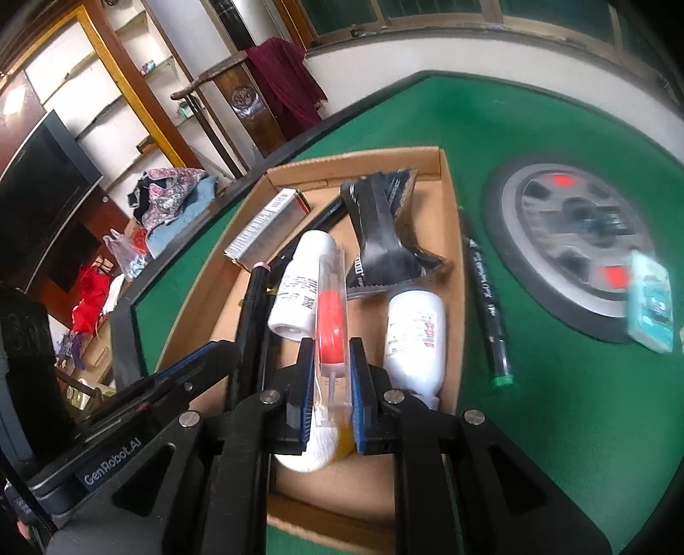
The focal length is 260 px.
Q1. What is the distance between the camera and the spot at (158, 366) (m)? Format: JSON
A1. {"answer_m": 0.170}

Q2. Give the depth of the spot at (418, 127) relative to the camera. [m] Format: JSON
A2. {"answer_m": 0.313}

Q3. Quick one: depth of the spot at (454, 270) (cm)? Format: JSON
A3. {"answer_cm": 14.5}

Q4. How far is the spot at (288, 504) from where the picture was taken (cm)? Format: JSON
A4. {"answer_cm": 10.9}

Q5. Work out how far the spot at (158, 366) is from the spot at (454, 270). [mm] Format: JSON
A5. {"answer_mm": 224}

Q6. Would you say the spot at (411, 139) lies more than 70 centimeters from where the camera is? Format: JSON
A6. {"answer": false}

